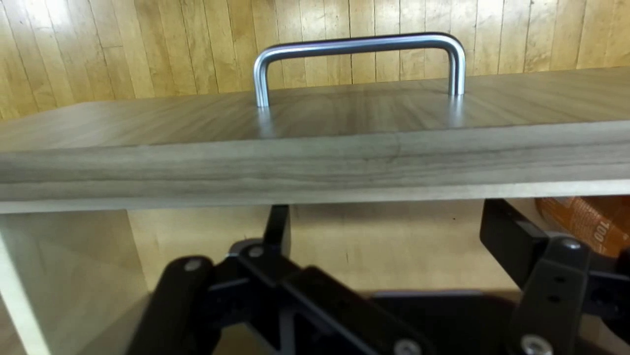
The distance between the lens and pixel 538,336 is 7.0 cm.
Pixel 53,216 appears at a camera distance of 20.1 cm.
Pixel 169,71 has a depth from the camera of 93.5 cm.
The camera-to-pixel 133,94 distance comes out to 96.6 cm.
